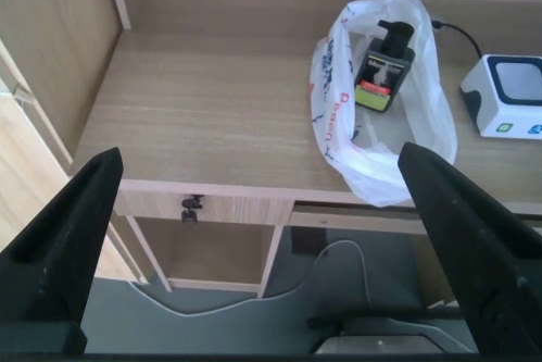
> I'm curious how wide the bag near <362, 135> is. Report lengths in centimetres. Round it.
17 centimetres
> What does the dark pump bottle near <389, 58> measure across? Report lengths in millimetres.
58 millimetres
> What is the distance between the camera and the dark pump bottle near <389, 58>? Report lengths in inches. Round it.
19 inches
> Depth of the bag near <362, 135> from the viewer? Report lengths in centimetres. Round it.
53 centimetres
